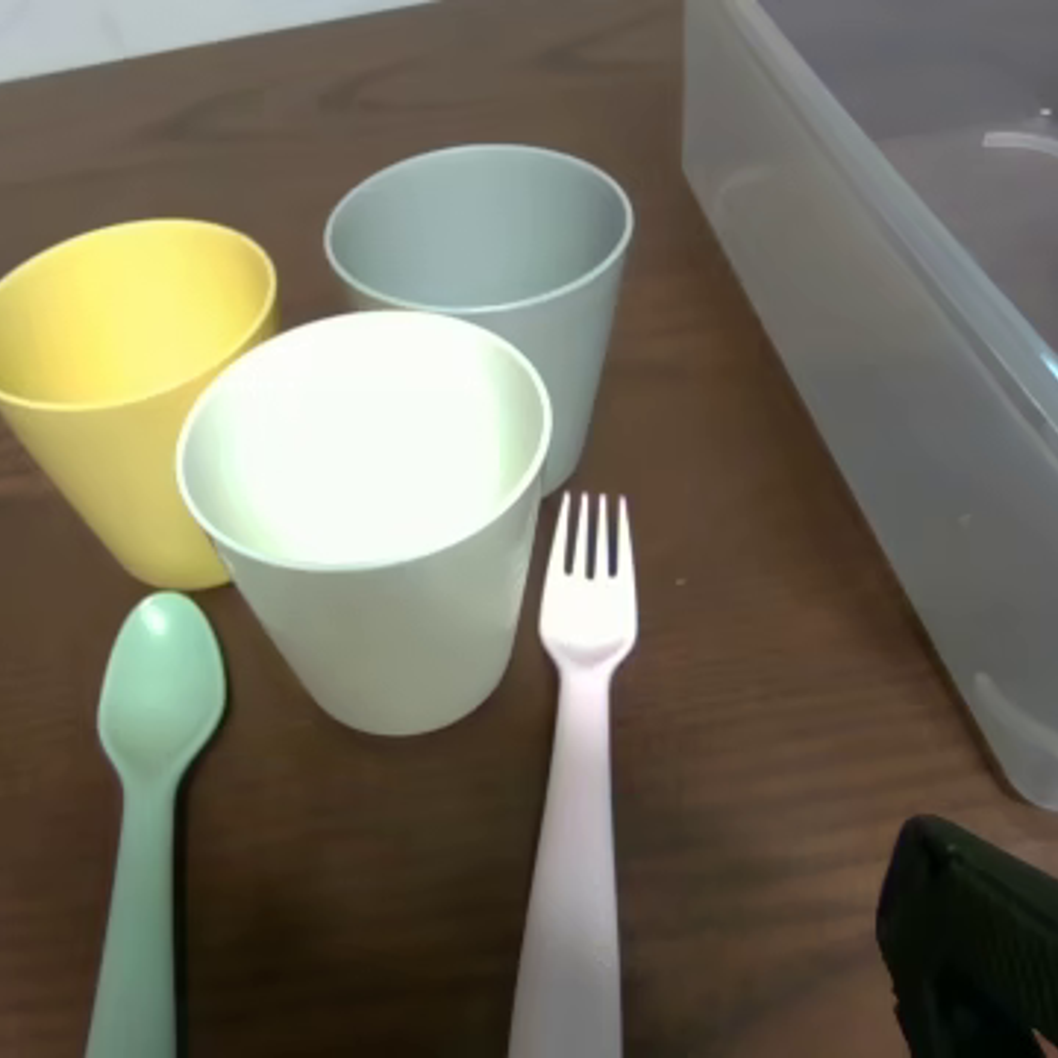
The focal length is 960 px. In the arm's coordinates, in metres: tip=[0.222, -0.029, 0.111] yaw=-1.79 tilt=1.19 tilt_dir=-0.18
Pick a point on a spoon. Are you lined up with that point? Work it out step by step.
Spoon: pixel (160, 700)
Spot straight below the gripper: below the image
Gap right in the image: about -0.077 m
Gap up in the image: about 0.093 m
Image right, in the arm's axes = (cos(yaw), sin(yaw)) = (cos(-1.79), sin(-1.79)) = (-0.217, -0.976)
Image up, in the arm's axes = (-sin(yaw), cos(yaw)) = (0.976, -0.217)
Move = gap right * image right + gap up * image up = -0.077 * (-0.217, -0.976) + 0.093 * (0.976, -0.217) = (0.107, 0.055) m
Target = tip + move = (0.222, -0.029) + (0.107, 0.055) = (0.329, 0.026) m
Length of the move = sqrt(0.107^2 + 0.055^2) = 0.120 m
Lined up (within 0.02 m)? 0.120 >= 0.02, so no
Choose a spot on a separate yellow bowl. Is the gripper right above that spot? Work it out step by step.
Separate yellow bowl: pixel (107, 327)
Spot straight below the gripper: below the image
Gap right in the image: about -0.093 m
Gap up in the image: about 0.183 m
Image right, in the arm's axes = (cos(yaw), sin(yaw)) = (cos(-1.79), sin(-1.79)) = (-0.217, -0.976)
Image up, in the arm's axes = (-sin(yaw), cos(yaw)) = (0.976, -0.217)
Move = gap right * image right + gap up * image up = -0.093 * (-0.217, -0.976) + 0.183 * (0.976, -0.217) = (0.199, 0.051) m
Target = tip + move = (0.222, -0.029) + (0.199, 0.051) = (0.421, 0.022) m
Length of the move = sqrt(0.199^2 + 0.051^2) = 0.205 m
Lined up (within 0.02 m)? 0.205 >= 0.02, so no
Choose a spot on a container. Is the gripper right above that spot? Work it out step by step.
Container: pixel (1024, 180)
Spot straight below the gripper: below the image
Gap right in the image: about 0.228 m
Gap up in the image: about 0.313 m
Image right, in the arm's axes = (cos(yaw), sin(yaw)) = (cos(-1.79), sin(-1.79)) = (-0.217, -0.976)
Image up, in the arm's axes = (-sin(yaw), cos(yaw)) = (0.976, -0.217)
Move = gap right * image right + gap up * image up = 0.228 * (-0.217, -0.976) + 0.313 * (0.976, -0.217) = (0.256, -0.290) m
Target = tip + move = (0.222, -0.029) + (0.256, -0.290) = (0.478, -0.319) m
Length of the move = sqrt(0.256^2 + (-0.290)^2) = 0.387 m
Lined up (within 0.02 m)? 0.387 >= 0.02, so no
